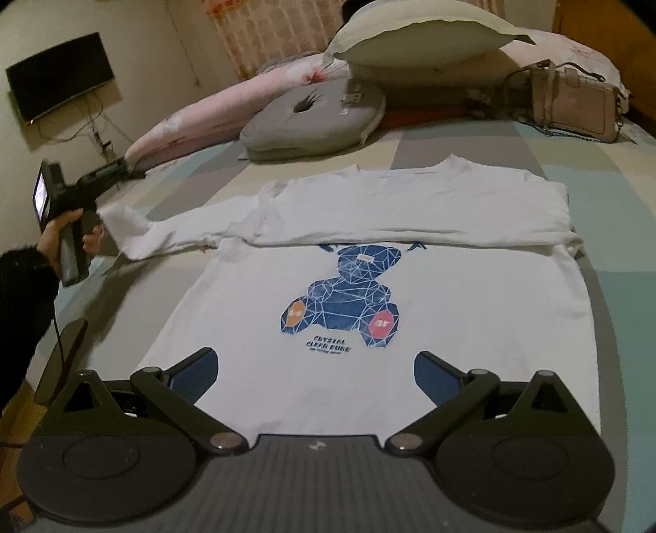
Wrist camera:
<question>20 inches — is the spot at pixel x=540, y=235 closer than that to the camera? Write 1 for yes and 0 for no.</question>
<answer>1</answer>
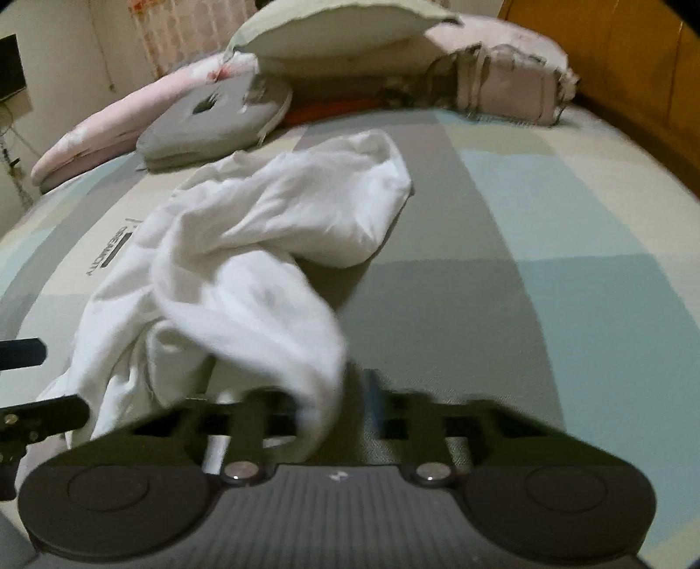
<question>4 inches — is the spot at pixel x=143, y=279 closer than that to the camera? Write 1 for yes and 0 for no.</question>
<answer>0</answer>
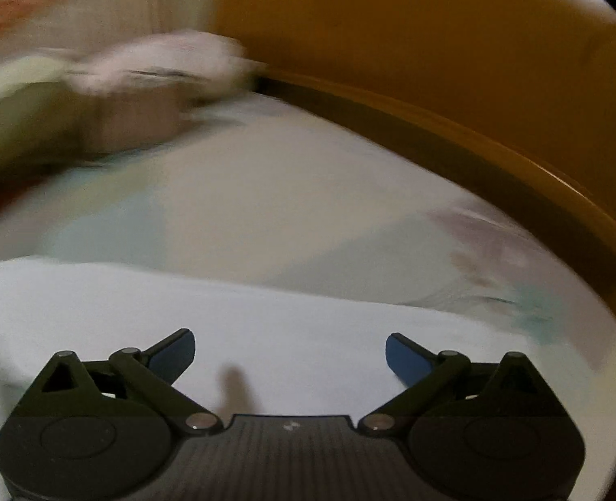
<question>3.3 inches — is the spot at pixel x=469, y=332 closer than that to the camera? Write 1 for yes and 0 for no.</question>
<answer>0</answer>
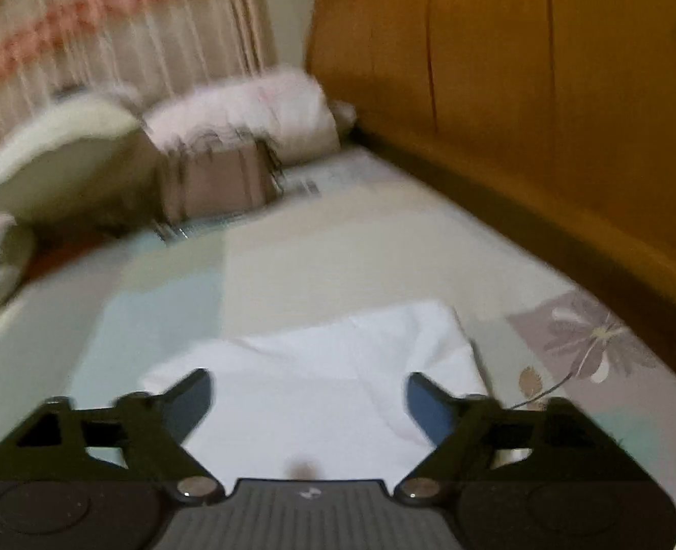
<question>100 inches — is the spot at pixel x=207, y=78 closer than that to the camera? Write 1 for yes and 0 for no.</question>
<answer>1</answer>
